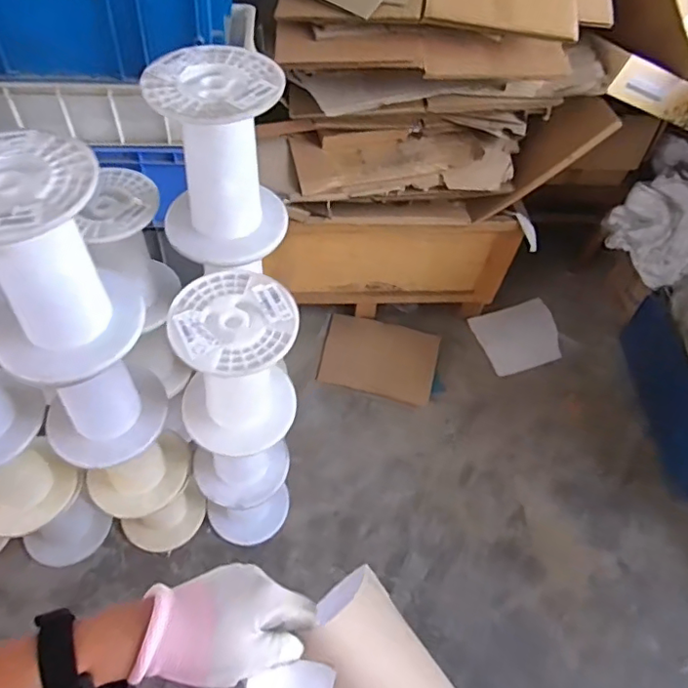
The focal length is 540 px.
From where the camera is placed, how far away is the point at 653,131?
1668mm

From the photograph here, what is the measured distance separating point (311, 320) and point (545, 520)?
3.036 feet

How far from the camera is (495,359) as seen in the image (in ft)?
6.335

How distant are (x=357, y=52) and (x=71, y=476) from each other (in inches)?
47.44

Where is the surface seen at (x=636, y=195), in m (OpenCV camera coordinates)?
(0.927, -0.482, 1.765)

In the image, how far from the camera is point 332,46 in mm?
1279

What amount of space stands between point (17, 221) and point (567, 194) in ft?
6.513

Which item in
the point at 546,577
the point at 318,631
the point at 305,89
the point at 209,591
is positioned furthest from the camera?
the point at 546,577

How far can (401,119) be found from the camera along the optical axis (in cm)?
139.6

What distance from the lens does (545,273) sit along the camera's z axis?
223.6 cm

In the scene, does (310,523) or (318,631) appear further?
(310,523)

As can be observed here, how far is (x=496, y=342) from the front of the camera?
77.17 inches

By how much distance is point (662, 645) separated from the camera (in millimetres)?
1537

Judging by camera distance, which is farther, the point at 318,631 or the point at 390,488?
the point at 390,488

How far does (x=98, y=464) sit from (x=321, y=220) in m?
0.861

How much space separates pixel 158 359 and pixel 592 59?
136.3 centimetres

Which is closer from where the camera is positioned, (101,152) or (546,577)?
(101,152)

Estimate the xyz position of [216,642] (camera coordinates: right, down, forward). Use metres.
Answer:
(-0.092, 0.208, 0.400)

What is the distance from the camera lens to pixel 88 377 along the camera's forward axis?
2.660 feet

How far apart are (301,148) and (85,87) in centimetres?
62.6

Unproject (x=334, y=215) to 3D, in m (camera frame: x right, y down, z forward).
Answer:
(-0.031, -0.371, 1.518)

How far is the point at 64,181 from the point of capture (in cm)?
61.1

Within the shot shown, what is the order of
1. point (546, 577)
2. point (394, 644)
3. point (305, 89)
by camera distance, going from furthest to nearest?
point (546, 577) > point (305, 89) > point (394, 644)
